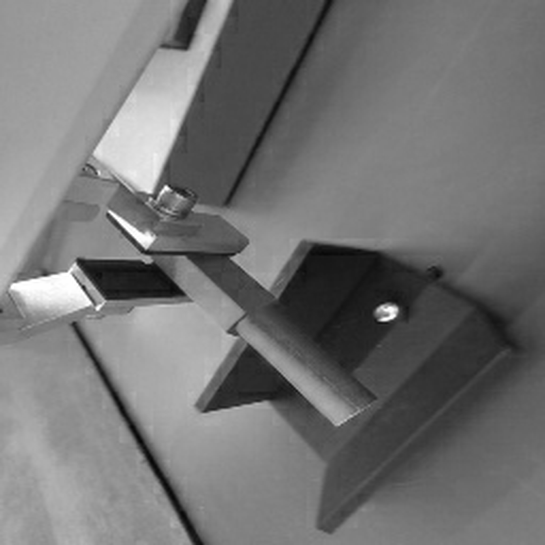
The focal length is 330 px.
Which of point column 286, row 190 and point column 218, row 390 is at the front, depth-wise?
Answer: point column 218, row 390
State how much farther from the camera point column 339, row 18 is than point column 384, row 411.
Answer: roughly 47 mm
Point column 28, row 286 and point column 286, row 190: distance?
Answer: roughly 155 mm
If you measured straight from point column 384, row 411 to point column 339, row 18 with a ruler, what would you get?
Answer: roughly 252 mm
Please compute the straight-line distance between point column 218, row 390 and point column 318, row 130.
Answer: roughly 178 mm
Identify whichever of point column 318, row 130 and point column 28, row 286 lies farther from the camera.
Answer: point column 318, row 130
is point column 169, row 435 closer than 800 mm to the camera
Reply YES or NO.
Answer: YES
